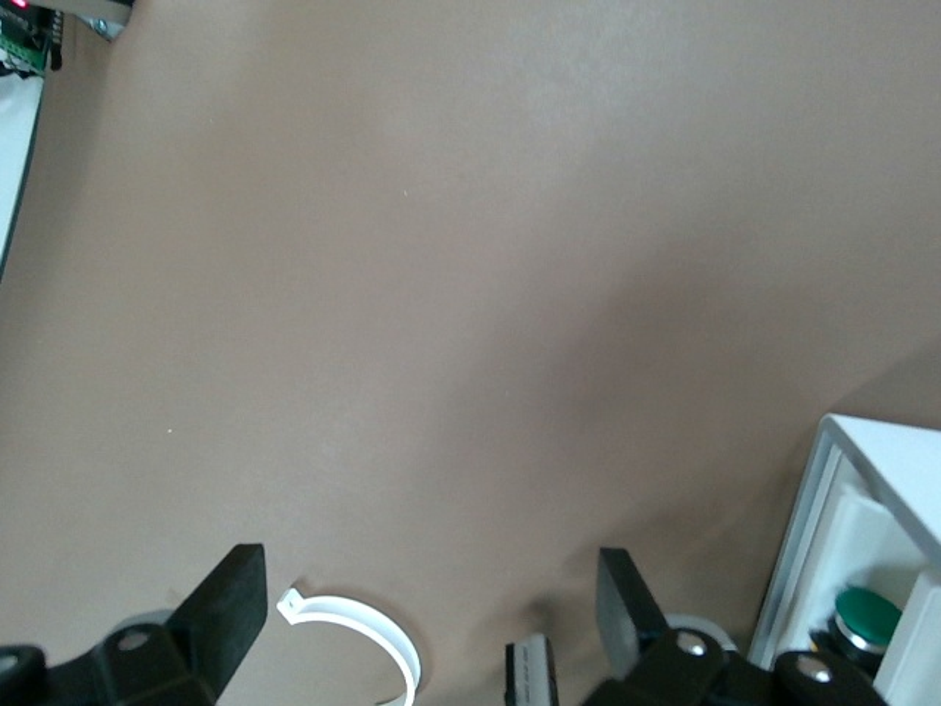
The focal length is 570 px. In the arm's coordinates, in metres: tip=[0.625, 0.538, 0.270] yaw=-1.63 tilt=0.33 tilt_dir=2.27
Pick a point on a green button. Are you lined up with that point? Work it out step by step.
Green button: at (868, 614)
Going straight down, the gripper lands at: (546, 313)
Gap right in the image ≈ 0.237 m
Gap up in the image ≈ -0.195 m
Image right, in the arm's axes = (cos(yaw), sin(yaw)) = (cos(-1.63), sin(-1.63)) = (-0.059, -0.998)
Image up, in the arm's axes = (-sin(yaw), cos(yaw)) = (0.998, -0.059)
Move = gap right × image right + gap up × image up = 0.237 × (-0.059, -0.998) + (-0.195) × (0.998, -0.059) = (-0.209, -0.225) m
Goal = tip + move = (0.625, 0.538) + (-0.209, -0.225) = (0.416, 0.313) m
Length of the move = √((-0.209)² + (-0.225)²) = 0.307 m
Lined up (within 0.02 m)? 0.307 ≥ 0.02, so no
